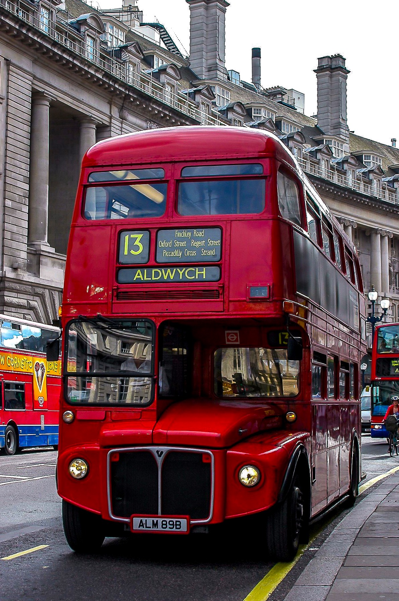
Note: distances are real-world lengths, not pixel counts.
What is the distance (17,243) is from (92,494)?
1262 inches

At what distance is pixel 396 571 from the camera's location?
6980 millimetres

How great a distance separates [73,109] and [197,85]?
840 inches

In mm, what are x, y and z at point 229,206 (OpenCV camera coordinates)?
(287, -914, 8227)

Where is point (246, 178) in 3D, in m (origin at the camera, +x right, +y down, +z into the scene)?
(0.46, -1.19, 8.33)

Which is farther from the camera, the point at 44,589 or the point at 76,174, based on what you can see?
the point at 76,174

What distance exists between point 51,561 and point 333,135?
73.0 metres

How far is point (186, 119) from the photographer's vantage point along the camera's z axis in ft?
170

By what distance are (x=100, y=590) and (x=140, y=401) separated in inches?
71.2

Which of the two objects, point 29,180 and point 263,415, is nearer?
point 263,415

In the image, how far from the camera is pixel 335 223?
12508mm

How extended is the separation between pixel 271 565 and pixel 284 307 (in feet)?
7.68

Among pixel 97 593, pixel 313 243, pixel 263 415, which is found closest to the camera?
pixel 97 593

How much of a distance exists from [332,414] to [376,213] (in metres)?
69.5

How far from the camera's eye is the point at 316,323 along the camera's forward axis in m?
9.41

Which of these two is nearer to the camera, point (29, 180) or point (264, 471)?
point (264, 471)

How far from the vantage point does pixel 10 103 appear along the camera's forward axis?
3856 cm

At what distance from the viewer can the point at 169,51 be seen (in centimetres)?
6981

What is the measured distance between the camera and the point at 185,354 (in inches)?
336

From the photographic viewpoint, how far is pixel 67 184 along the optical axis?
46594 mm

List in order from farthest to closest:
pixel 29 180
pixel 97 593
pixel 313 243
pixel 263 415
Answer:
pixel 29 180, pixel 313 243, pixel 263 415, pixel 97 593

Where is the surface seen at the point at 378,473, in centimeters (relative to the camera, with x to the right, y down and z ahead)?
(402, 389, 1908)

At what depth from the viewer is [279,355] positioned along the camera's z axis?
862 cm
